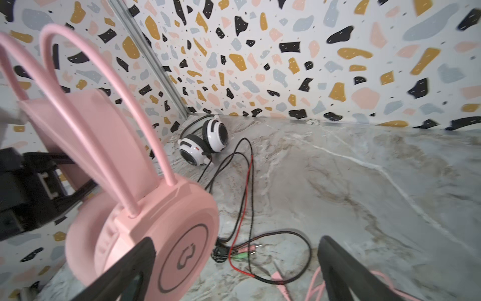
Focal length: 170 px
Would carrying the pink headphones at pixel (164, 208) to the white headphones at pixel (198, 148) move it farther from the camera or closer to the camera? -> farther
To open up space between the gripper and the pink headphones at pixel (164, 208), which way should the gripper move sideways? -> right
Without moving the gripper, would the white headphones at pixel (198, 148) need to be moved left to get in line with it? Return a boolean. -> false
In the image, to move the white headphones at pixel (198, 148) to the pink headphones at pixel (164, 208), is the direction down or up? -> down
